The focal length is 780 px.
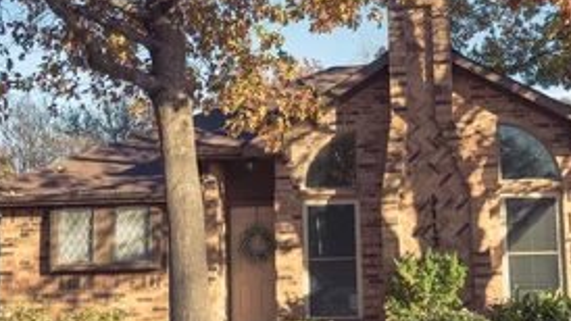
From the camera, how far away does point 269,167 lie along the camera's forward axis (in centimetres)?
1455

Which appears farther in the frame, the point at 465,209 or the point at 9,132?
the point at 9,132

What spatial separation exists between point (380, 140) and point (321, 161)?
1105 millimetres

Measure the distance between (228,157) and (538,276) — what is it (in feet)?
19.1

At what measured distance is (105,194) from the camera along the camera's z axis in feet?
47.0

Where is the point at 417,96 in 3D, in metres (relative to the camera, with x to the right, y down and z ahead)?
(2.28, -1.09, 13.24)

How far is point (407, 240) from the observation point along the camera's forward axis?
12966mm

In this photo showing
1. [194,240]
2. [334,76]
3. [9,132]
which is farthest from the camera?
[9,132]

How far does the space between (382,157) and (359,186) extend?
2.13 ft

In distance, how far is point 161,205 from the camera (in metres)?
14.5

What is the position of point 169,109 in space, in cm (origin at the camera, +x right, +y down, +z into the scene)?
(-101, -45, 701)

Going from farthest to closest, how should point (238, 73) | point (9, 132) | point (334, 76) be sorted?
point (9, 132)
point (334, 76)
point (238, 73)

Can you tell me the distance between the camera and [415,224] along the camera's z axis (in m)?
13.0

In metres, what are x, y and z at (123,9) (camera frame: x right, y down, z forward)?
(-1.48, -1.40, 7.35)

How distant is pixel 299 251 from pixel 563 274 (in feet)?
14.9

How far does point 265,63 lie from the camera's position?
10882 millimetres

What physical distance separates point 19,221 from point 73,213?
39.8 inches

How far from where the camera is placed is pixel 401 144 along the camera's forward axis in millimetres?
13076

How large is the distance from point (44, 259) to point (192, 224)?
29.3ft

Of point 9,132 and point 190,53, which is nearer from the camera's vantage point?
point 190,53

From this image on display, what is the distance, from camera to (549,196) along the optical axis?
13218 millimetres

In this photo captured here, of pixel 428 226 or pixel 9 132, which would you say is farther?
pixel 9 132

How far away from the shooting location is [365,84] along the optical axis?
1384 cm
